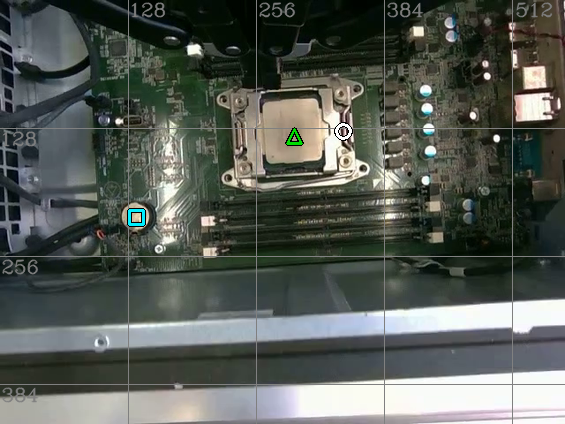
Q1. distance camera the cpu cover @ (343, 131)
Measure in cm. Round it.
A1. 24cm from the camera.

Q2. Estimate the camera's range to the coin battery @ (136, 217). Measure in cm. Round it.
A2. About 24cm.

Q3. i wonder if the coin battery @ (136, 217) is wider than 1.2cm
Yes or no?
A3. yes

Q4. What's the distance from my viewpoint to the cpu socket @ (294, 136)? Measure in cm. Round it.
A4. 24cm, roughly.

